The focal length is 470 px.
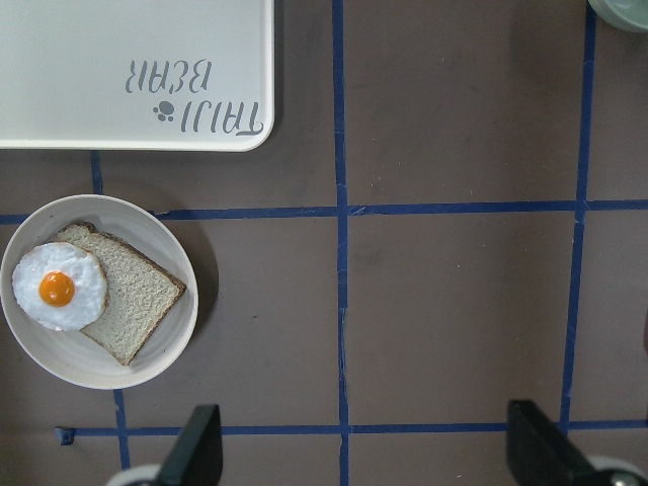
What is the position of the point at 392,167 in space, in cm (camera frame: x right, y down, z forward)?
(6.2, -7.1, 46.3)

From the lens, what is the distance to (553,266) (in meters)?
0.477

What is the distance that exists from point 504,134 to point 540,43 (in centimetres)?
8.9

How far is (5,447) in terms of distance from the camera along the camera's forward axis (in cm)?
52.3

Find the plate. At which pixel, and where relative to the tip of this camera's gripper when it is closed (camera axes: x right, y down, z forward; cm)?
(62, 354), offset (-29.0, 6.0, 32.7)

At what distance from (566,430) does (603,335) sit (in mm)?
113

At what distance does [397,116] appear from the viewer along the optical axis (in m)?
0.455

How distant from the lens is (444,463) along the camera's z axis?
0.516 m

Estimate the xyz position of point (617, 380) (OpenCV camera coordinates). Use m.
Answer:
(0.306, 0.150, 0.497)

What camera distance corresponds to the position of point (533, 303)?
1.587 ft

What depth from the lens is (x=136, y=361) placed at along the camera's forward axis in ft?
1.608

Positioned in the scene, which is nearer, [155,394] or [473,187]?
[473,187]

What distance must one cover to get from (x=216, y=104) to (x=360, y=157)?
0.491ft

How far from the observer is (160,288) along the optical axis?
46.5 cm

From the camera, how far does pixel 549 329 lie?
0.488 meters

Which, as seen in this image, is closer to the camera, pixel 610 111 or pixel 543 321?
pixel 610 111

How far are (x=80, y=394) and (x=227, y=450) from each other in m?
0.171
